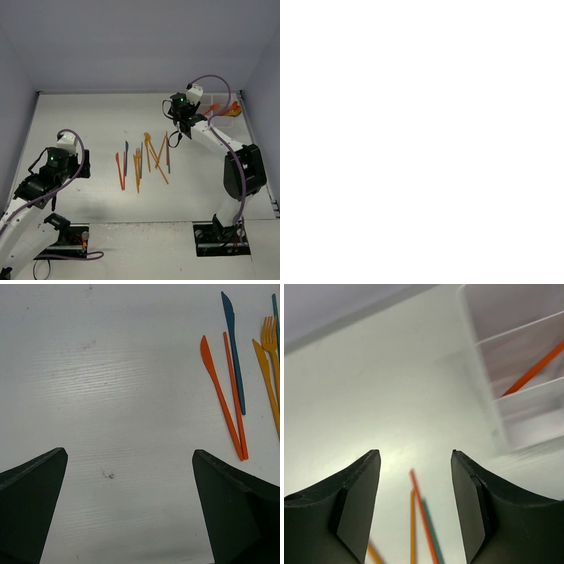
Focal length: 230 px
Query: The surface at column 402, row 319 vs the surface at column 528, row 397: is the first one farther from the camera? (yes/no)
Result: Yes
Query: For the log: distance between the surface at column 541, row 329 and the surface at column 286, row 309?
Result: Approx. 346 mm
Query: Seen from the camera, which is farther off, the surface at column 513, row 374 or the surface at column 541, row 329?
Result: The surface at column 513, row 374
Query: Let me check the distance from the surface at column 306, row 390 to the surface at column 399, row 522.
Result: Approx. 247 mm
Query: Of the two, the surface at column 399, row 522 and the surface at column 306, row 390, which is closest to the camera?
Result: The surface at column 399, row 522
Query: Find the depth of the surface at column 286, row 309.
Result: Approx. 331 mm
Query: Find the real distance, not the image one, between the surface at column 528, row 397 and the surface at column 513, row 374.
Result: Approx. 55 mm
